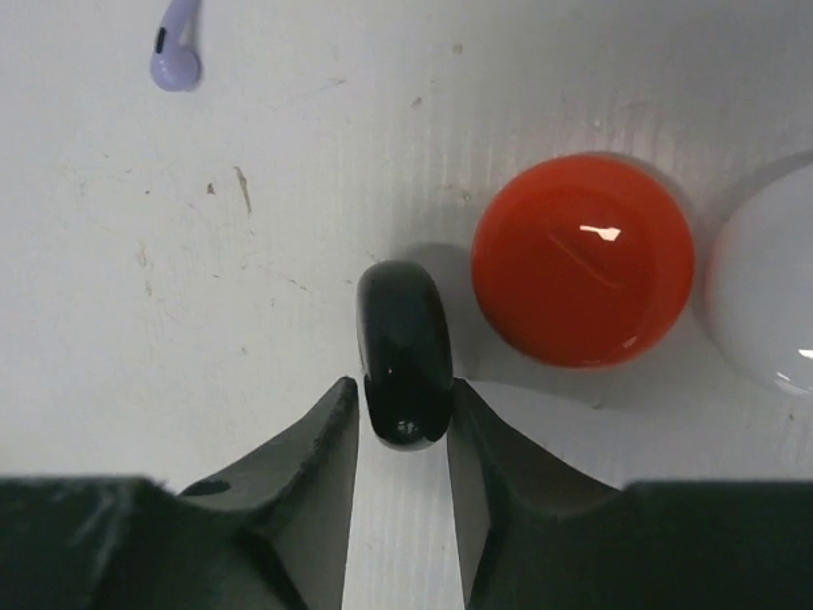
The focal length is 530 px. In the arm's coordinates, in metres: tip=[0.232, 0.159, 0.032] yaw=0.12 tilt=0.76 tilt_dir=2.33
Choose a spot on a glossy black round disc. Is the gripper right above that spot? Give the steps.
Glossy black round disc: pixel (404, 352)
Going straight down, the gripper lands at: (403, 388)
Gap right in the image ≈ 0.008 m
Gap up in the image ≈ 0.017 m
Image right, in the arm's axes = (cos(yaw), sin(yaw)) = (cos(0.12), sin(0.12)) = (0.993, 0.120)
Image up, in the arm's axes = (-sin(yaw), cos(yaw)) = (-0.120, 0.993)
Move = gap right × image right + gap up × image up = 0.008 × (0.993, 0.120) + 0.017 × (-0.120, 0.993) = (0.006, 0.018) m
Target = tip + move = (0.232, 0.159) + (0.006, 0.018) = (0.238, 0.177) m
Distance to move = √(0.006² + 0.018²) = 0.019 m
Lined up (within 0.02 m)? 0.019 < 0.02, so yes
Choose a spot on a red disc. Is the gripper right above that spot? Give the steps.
Red disc: pixel (582, 259)
Going straight down, the gripper lands at: (403, 388)
Gap right in the image ≈ 0.046 m
Gap up in the image ≈ 0.042 m
Image right, in the arm's axes = (cos(yaw), sin(yaw)) = (cos(0.12), sin(0.12)) = (0.993, 0.120)
Image up, in the arm's axes = (-sin(yaw), cos(yaw)) = (-0.120, 0.993)
Move = gap right × image right + gap up × image up = 0.046 × (0.993, 0.120) + 0.042 × (-0.120, 0.993) = (0.041, 0.047) m
Target = tip + move = (0.232, 0.159) + (0.041, 0.047) = (0.273, 0.206) m
Distance to move = √(0.041² + 0.047²) = 0.062 m
Lined up (within 0.02 m)? 0.062 ≥ 0.02, so no
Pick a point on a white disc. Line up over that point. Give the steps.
White disc: pixel (784, 290)
Going straight down, the gripper lands at: (403, 388)
Gap right in the image ≈ 0.083 m
Gap up in the image ≈ 0.038 m
Image right, in the arm's axes = (cos(yaw), sin(yaw)) = (cos(0.12), sin(0.12)) = (0.993, 0.120)
Image up, in the arm's axes = (-sin(yaw), cos(yaw)) = (-0.120, 0.993)
Move = gap right × image right + gap up × image up = 0.083 × (0.993, 0.120) + 0.038 × (-0.120, 0.993) = (0.078, 0.048) m
Target = tip + move = (0.232, 0.159) + (0.078, 0.048) = (0.310, 0.207) m
Distance to move = √(0.078² + 0.048²) = 0.092 m
Already lined up (within 0.02 m)? 0.092 ≥ 0.02, so no
